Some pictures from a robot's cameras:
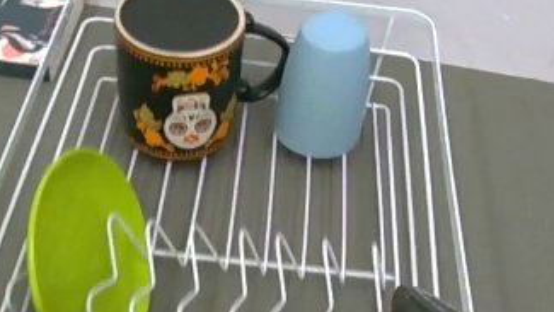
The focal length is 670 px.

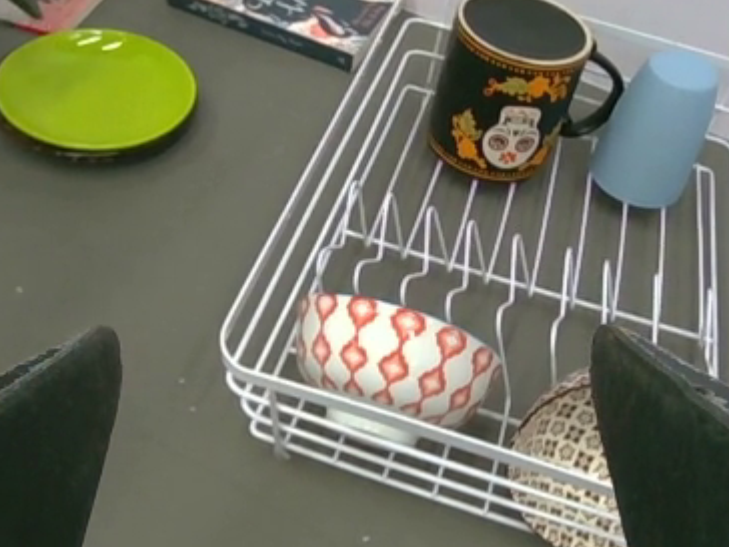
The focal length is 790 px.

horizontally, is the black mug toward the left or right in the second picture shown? right
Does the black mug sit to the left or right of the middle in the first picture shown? left
